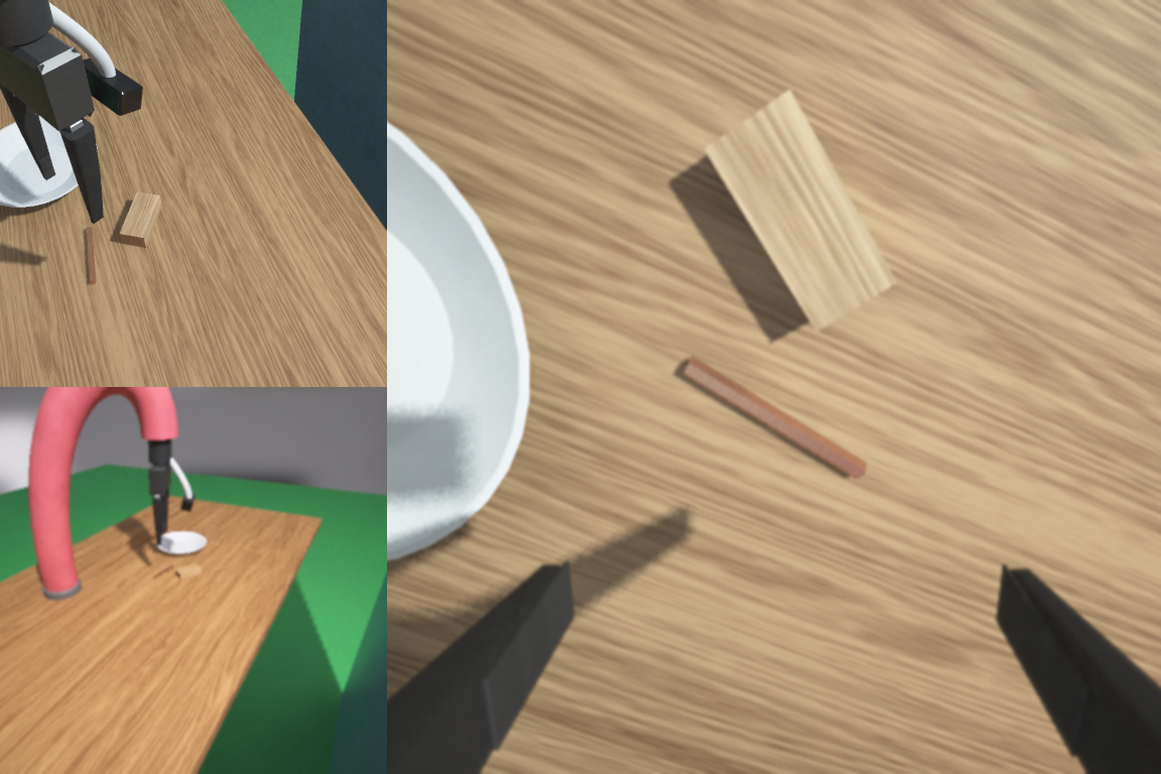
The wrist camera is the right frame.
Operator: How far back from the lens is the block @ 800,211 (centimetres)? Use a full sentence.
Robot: In camera coordinates, the block @ 800,211 has a depth of 15.5 centimetres.
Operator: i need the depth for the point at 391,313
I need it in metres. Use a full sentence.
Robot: Along the camera's viewing axis, the point at 391,313 is 0.180 metres out.
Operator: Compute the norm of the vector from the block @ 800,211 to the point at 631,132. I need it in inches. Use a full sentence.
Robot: distance from the block @ 800,211 to the point at 631,132 is roughly 2.4 inches
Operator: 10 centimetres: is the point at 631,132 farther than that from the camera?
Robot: yes
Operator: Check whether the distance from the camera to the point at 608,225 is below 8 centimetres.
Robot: no
